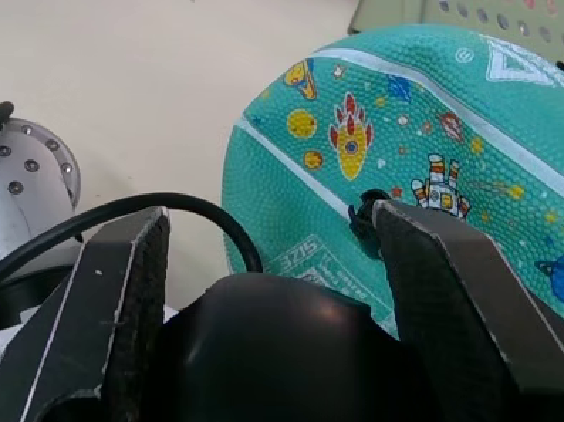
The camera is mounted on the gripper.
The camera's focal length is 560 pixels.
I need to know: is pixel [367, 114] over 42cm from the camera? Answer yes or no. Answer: no
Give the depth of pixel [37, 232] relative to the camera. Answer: roughly 20cm
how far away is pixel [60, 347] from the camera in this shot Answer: roughly 6cm
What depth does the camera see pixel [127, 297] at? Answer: roughly 7cm
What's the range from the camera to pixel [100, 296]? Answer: roughly 7cm
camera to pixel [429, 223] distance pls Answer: roughly 8cm
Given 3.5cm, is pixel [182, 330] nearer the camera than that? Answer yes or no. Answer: no
